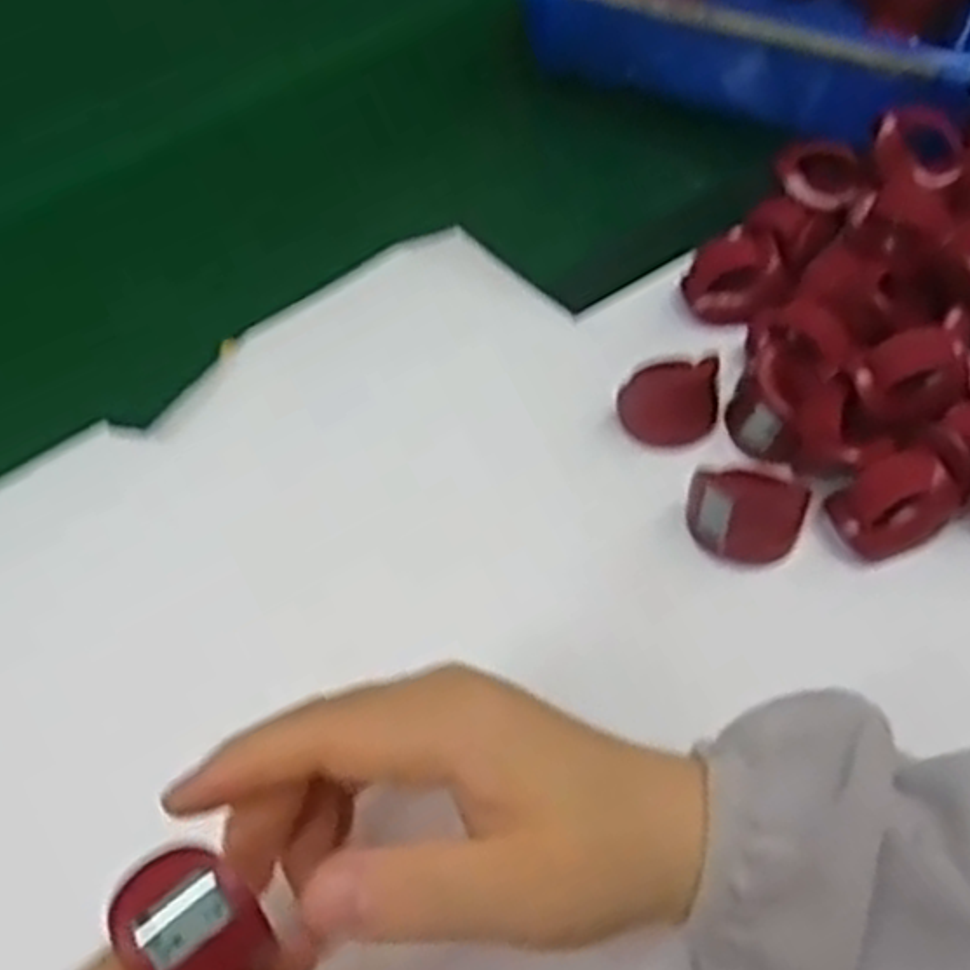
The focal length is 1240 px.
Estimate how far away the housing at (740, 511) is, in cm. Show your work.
Edge pixels: (685, 510), (808, 510)
Physical size ≈ 4.3 cm
Apparent size = 808 − 685 = 123 px
Distance = focal length × physical size / apparent size = 1240 × 4.3 / 123 = 43.3 cm
